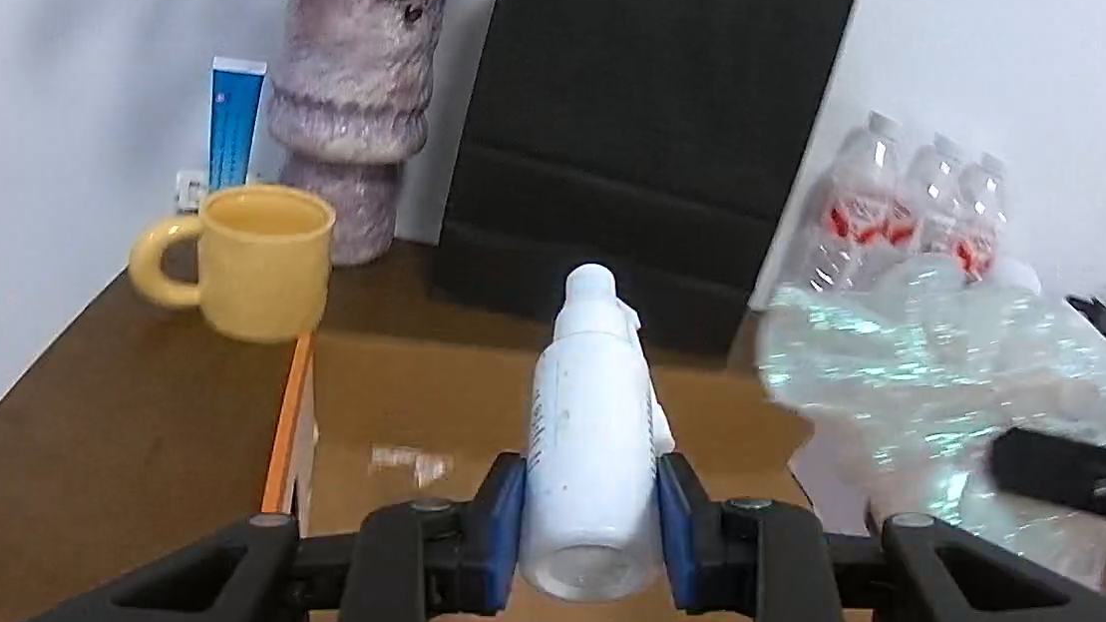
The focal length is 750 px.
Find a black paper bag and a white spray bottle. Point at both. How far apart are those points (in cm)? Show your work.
Black paper bag: pixel (651, 75), depth: about 52.5 cm
White spray bottle: pixel (590, 521), depth: about 12.8 cm
Difference across the image: about 20.0 cm
Depth difference = 52.5 - 12.8 = 39.7 cm
Straight-line distance = sqrt(difference across the image^2 + depth difference^2) = sqrt(20.0^2 + 39.7^2) = 44.5 cm
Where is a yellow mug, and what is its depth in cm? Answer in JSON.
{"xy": [247, 255], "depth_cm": 43.5}
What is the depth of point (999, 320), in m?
0.200
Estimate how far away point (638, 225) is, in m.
0.569
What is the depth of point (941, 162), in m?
0.675
